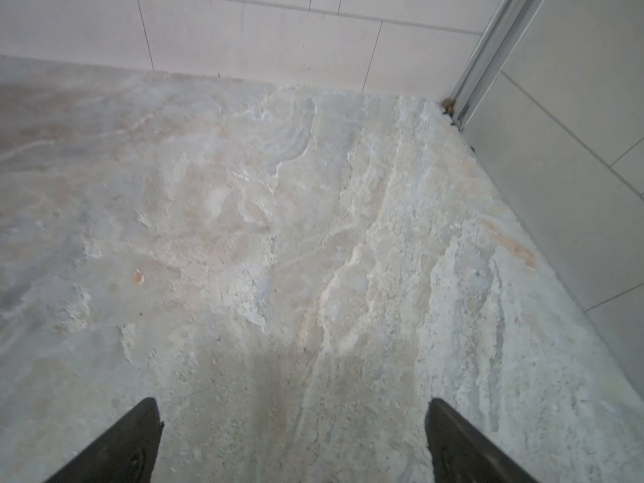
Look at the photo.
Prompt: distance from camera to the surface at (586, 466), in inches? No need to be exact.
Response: 7

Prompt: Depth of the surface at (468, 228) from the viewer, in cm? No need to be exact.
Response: 28

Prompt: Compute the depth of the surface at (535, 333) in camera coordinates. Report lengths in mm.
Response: 219

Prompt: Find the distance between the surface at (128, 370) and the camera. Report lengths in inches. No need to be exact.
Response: 5

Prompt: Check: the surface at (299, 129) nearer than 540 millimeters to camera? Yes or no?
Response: yes

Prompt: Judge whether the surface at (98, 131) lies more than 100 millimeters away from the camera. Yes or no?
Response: yes

